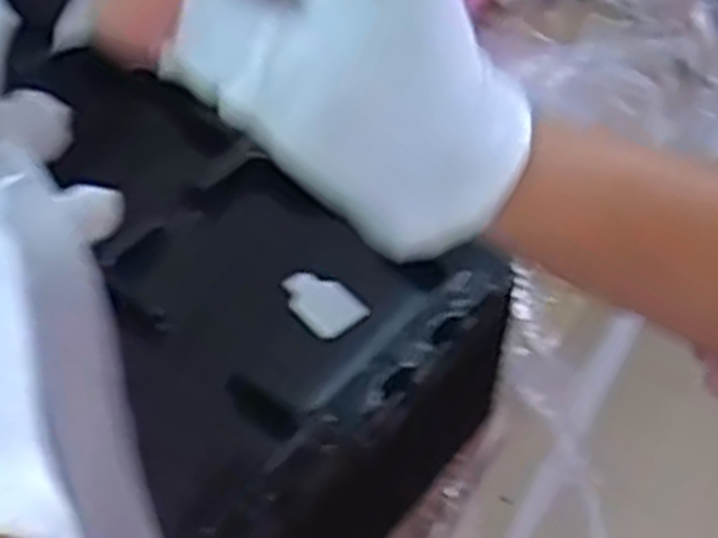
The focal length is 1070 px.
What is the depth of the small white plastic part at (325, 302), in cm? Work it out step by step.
Endpoints: (293, 273), (349, 329)
Physical size ≈ 2.8 cm
Size in the image = √((349 - 293)² + (329 - 273)²) = 79 px
Distance = focal length × physical size / size in the image = 1070 × 2.8 / 79 = 37.9 cm
